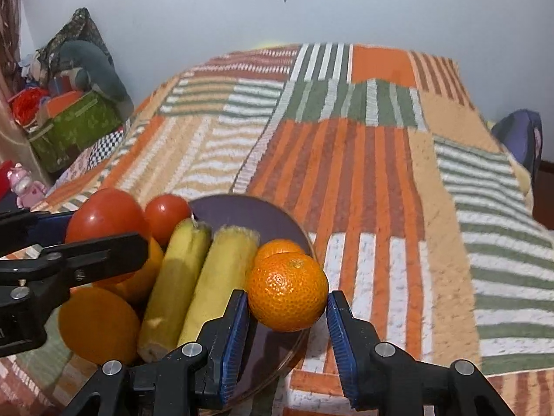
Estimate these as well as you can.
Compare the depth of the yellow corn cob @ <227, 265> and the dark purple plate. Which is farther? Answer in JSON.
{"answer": "yellow corn cob"}

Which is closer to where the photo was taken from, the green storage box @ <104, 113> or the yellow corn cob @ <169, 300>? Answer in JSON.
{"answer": "yellow corn cob"}

